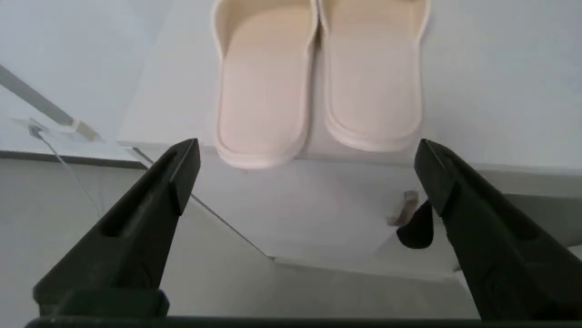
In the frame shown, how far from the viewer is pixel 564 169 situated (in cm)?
20.5

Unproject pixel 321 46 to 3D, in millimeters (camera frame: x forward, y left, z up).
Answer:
(308, -34, 123)

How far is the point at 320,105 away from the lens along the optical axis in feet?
0.883

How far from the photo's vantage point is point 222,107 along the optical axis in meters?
0.278

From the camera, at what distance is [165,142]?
0.891 ft

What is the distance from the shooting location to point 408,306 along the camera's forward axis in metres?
0.803

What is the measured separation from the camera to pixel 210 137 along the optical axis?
264 millimetres

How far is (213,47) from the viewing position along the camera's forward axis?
0.321 metres

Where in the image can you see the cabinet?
(509, 82)

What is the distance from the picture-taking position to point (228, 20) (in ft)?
1.074
